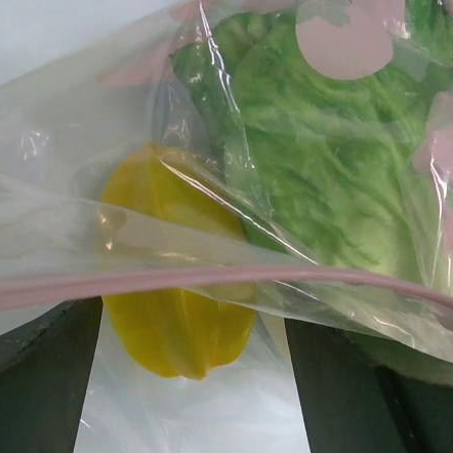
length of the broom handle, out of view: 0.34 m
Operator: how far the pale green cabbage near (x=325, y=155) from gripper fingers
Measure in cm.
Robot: Roughly 6.9 cm
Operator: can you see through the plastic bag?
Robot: yes, it's mostly clear
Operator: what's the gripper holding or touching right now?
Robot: its jaws are open around the lower part of the yellow pepper-like item, but it's not clear that they're touching anything.
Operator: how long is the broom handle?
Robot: 0.34 m
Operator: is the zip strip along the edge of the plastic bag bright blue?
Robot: no, the strip along the bag's edge is pink.
